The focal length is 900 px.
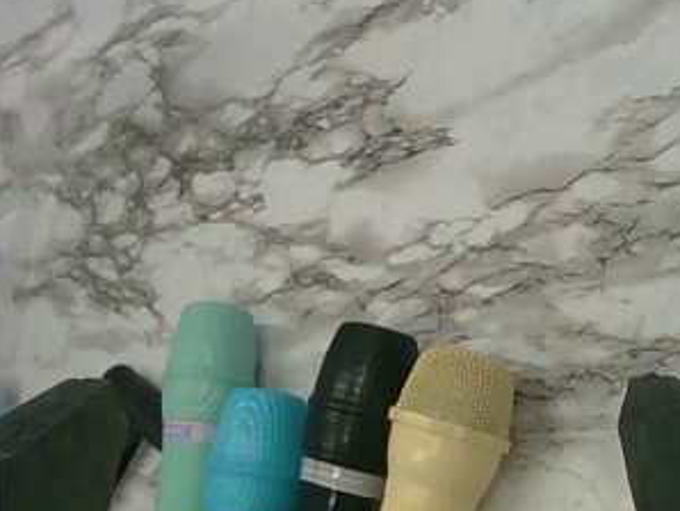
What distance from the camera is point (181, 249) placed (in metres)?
0.538

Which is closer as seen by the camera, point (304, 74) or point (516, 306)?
point (516, 306)

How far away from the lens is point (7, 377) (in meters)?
0.595

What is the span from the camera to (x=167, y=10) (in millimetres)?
644

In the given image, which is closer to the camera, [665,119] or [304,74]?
[665,119]

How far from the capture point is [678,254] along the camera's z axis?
1.147ft

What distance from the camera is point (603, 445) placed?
33.9cm

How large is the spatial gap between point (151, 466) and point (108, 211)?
0.187 m

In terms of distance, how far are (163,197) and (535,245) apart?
265mm

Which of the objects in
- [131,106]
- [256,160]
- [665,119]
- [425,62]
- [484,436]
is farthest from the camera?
[131,106]

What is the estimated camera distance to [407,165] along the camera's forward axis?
0.455 m

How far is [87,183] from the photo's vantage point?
0.624 m

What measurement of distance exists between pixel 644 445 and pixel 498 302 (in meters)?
0.258

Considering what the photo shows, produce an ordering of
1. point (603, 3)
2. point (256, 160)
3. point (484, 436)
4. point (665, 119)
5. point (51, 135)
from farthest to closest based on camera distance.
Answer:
point (51, 135) → point (256, 160) → point (603, 3) → point (665, 119) → point (484, 436)

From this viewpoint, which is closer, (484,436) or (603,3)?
(484,436)

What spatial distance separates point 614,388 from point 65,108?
1.590 feet

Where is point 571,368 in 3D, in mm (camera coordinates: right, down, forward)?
(95, 46, 360)

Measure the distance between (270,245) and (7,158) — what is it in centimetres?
31.0

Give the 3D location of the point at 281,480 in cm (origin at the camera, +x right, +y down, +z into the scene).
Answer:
(-2.5, 9.8, 39.2)

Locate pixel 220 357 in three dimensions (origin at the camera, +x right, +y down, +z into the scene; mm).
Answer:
(-57, 49, 434)

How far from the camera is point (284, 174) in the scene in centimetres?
50.8

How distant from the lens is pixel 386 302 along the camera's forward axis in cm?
43.1

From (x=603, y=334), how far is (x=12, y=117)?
0.534 meters
